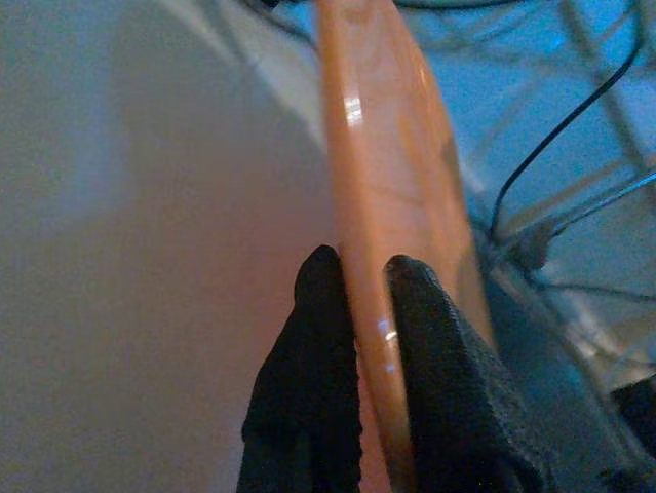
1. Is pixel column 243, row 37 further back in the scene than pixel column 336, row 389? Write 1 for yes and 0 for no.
1
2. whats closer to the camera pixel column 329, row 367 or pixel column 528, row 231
Pixel column 329, row 367.
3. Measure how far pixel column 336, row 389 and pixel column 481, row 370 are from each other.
About 2.2cm.
